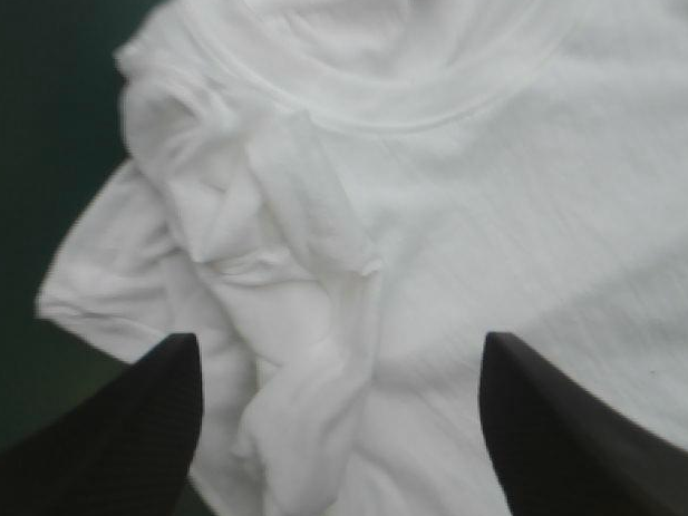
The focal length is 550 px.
need distance the spot at pixel (606, 426) to the spot at pixel (36, 403)
Report lengths in millimeters.
Answer:
About 258 millimeters, straight-line.
Who's closer to the camera, the spot at pixel (606, 426) or the spot at pixel (36, 403)?
Answer:
That would be the spot at pixel (606, 426).
How far is the spot at pixel (477, 203) from where the picture was taken, in millimeters?
Answer:
Around 250 millimeters.
What depth would a depth sensor at the camera report for the spot at pixel (449, 428), in millimeters?
Answer:
Its depth is about 263 millimeters.
Work out how far the spot at pixel (88, 126) is from the camera's viewpoint. Report lengths in millimeters.
Answer:
About 243 millimeters.
Camera distance of the spot at pixel (378, 357), in millimeters?
Answer:
Estimated at 255 millimeters.
Depth reading at the spot at pixel (535, 158), in millimeters?
Answer:
Roughly 248 millimeters from the viewpoint.
